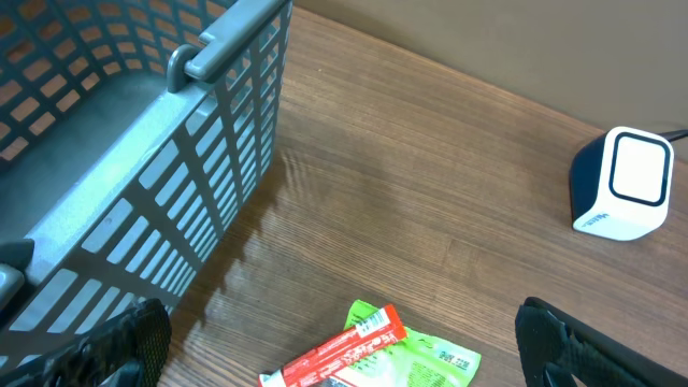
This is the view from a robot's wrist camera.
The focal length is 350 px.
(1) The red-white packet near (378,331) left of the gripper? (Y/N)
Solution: N
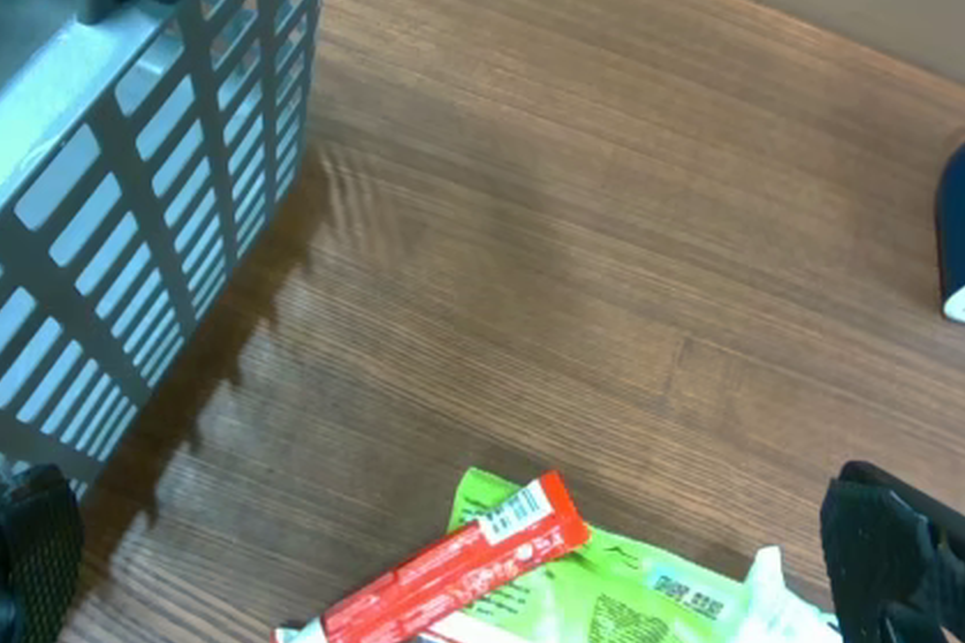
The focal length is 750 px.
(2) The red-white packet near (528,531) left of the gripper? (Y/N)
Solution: N
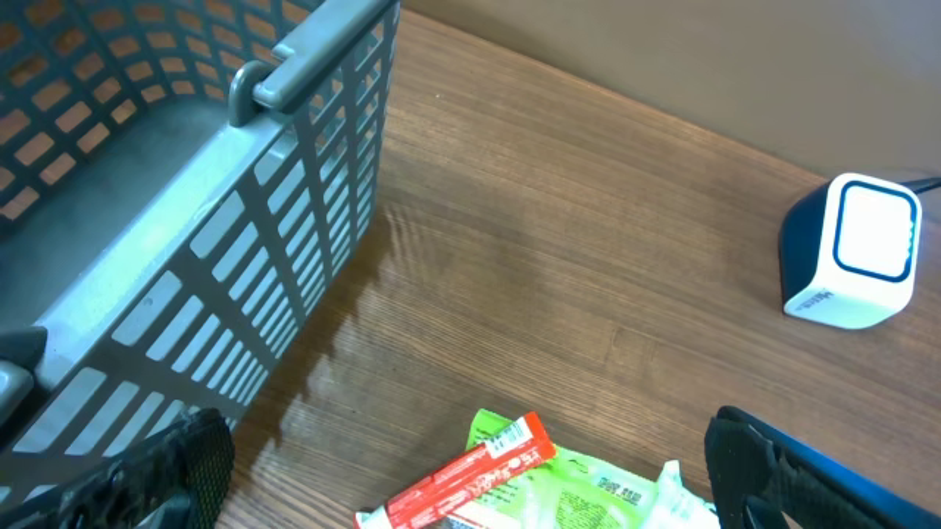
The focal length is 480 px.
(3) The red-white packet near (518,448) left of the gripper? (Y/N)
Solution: N
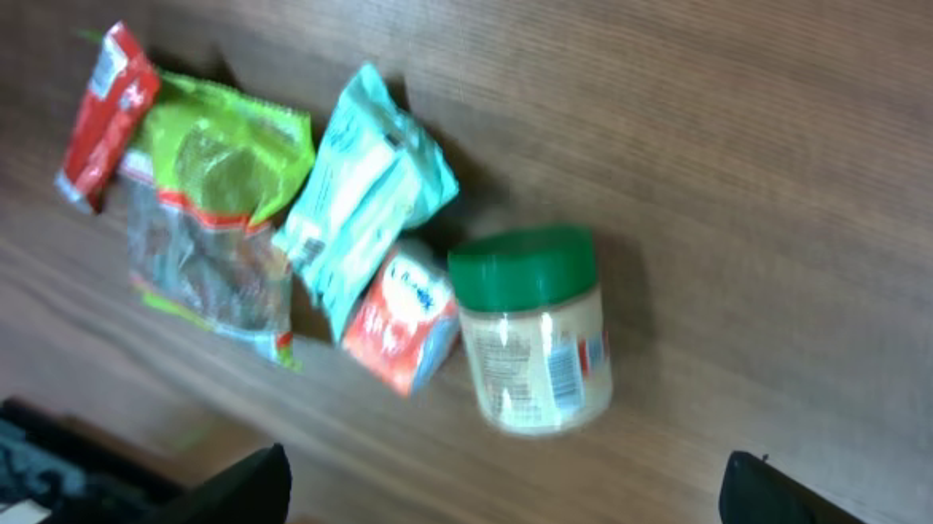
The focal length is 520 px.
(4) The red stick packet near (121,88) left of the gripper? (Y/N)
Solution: Y
